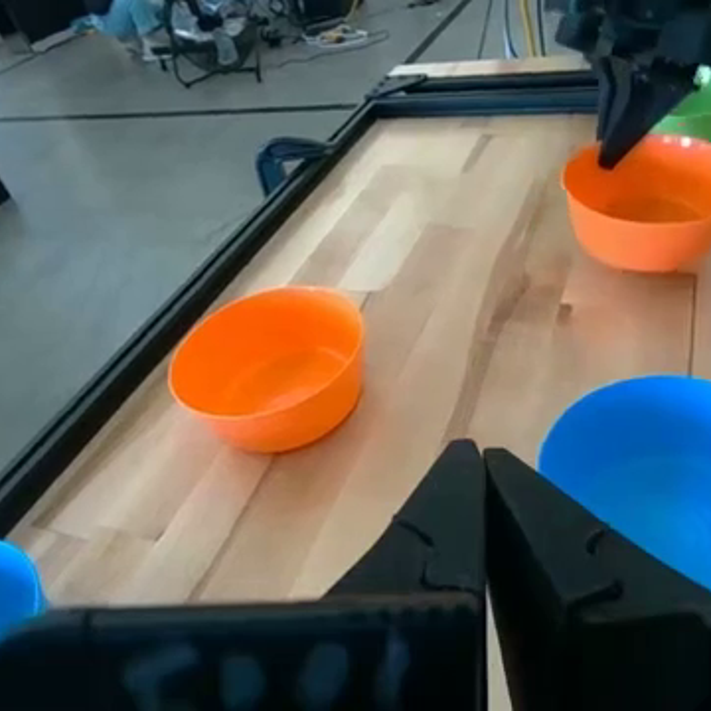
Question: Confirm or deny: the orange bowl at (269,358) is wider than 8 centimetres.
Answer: Yep.

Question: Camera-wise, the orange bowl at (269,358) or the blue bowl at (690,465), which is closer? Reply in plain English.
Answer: Closer: the blue bowl

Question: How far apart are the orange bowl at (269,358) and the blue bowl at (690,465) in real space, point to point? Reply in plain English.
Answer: Straight line: 27.4 centimetres.

